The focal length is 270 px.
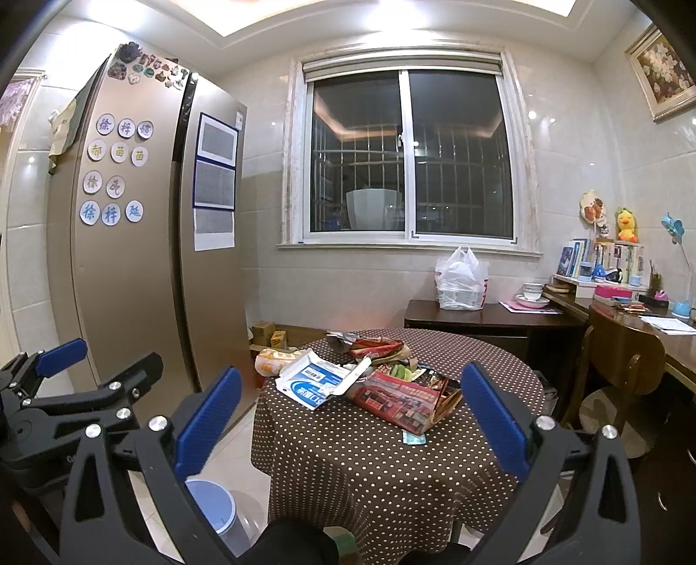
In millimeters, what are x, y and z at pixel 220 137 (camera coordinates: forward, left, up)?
(1023, 622, 739)

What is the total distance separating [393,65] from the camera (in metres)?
1.30

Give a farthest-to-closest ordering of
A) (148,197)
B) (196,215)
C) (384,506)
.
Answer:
(196,215)
(148,197)
(384,506)

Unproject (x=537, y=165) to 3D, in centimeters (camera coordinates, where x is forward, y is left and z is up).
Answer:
(117.2, -111.7, 75.2)

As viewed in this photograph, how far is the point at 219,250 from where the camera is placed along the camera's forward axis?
3.771 feet

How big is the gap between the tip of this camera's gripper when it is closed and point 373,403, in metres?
0.30

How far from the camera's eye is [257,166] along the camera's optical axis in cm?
163.7

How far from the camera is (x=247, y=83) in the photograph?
154.8 cm

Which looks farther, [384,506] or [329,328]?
[329,328]

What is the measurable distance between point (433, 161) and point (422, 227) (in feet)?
1.41

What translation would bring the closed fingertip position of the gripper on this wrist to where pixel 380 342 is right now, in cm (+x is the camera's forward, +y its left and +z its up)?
(40.8, -6.2, -6.7)

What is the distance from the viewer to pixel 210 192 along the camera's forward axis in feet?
3.38

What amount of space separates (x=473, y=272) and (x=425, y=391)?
981 millimetres

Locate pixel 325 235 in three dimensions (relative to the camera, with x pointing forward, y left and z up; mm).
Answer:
(1717, 161, 365)

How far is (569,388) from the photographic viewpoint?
935 mm

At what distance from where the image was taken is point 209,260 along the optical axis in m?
1.08

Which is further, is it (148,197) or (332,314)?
(332,314)

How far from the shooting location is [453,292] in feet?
4.06

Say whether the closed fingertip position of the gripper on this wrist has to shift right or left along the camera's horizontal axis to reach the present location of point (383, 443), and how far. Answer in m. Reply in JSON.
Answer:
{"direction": "right", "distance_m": 0.044}

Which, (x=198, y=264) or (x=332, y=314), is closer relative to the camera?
(x=198, y=264)

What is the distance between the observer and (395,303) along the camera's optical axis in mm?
1549

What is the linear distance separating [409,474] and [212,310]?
44.16 inches

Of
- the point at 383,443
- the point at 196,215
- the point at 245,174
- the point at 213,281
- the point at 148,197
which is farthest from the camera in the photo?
the point at 245,174

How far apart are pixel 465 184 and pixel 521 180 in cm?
36.7

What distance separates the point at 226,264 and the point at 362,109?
4.376 feet

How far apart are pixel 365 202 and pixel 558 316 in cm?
132.2

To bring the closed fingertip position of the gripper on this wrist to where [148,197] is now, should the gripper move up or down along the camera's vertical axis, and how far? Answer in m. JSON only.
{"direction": "up", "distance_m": 0.374}
